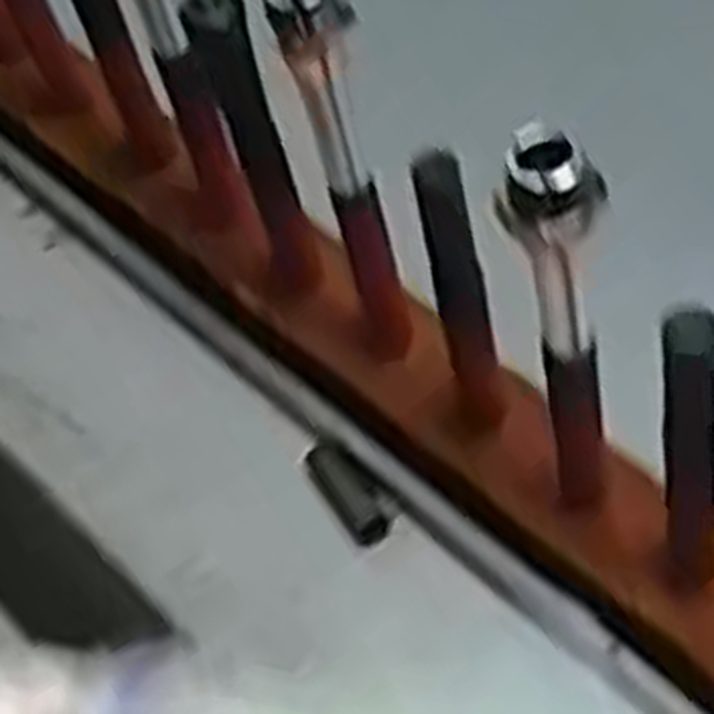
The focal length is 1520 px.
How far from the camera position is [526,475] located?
0.535 meters

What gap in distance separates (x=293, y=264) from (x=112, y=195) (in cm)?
12.1

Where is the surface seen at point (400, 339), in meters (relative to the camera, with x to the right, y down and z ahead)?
(0.017, -0.006, 0.572)

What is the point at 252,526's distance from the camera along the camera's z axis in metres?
0.555

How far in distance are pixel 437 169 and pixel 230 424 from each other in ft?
0.593

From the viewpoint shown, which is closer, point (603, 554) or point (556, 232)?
point (556, 232)

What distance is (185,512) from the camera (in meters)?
0.572

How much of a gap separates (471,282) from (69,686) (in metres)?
0.249

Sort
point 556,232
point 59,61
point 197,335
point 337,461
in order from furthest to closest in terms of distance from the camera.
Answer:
point 59,61 > point 197,335 > point 337,461 > point 556,232

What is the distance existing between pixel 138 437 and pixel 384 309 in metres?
0.117

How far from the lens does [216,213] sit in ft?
2.085

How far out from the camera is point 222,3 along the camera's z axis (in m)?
0.500

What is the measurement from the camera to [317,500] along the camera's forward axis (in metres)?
0.558

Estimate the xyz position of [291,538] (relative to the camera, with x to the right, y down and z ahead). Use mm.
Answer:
(-23, 65, 543)

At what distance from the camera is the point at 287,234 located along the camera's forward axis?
60.0cm

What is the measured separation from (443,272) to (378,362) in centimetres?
10.6

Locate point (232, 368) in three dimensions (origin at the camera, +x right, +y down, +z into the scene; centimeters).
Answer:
(-4.9, 0.5, 61.4)

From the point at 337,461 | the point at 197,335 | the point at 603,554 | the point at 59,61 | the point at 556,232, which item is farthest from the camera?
the point at 59,61

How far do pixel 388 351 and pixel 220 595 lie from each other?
0.365 feet

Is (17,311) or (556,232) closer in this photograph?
(556,232)

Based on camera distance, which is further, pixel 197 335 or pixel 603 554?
pixel 197 335

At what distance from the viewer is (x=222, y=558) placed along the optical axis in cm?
54.8

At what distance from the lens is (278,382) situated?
1.979 ft
